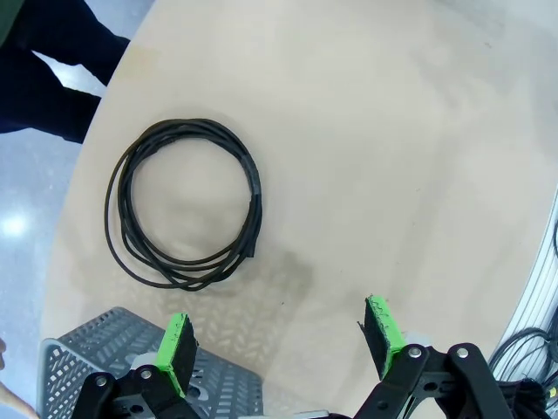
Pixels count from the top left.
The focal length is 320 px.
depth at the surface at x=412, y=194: 12.8 in
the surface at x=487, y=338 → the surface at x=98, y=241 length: 20.2 in
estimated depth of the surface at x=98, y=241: 12.7 in
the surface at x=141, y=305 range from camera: 13.0 in
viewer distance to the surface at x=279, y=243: 12.8 in
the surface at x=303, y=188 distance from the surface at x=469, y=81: 9.8 in
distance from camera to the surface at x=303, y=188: 12.7 in
